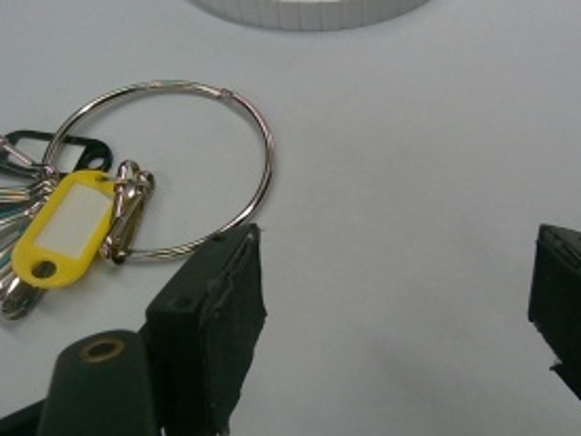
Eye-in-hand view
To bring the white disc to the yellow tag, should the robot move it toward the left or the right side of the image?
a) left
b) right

a) left

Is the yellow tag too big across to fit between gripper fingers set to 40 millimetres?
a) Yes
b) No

b) No

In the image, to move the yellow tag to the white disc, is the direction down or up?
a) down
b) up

b) up

